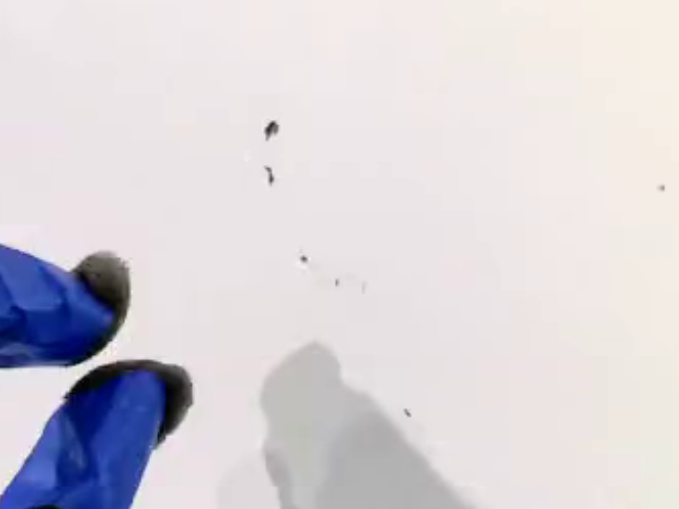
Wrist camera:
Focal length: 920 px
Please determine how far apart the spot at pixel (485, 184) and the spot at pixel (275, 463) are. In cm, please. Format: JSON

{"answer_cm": 6.3}

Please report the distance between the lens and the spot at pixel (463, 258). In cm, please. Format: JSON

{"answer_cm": 13.9}

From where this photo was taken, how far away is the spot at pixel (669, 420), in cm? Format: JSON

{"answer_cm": 11.1}

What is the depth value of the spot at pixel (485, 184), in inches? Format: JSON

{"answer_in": 5.4}

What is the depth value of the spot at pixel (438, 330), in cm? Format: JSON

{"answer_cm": 14.0}

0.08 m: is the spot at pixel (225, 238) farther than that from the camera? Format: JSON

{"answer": true}

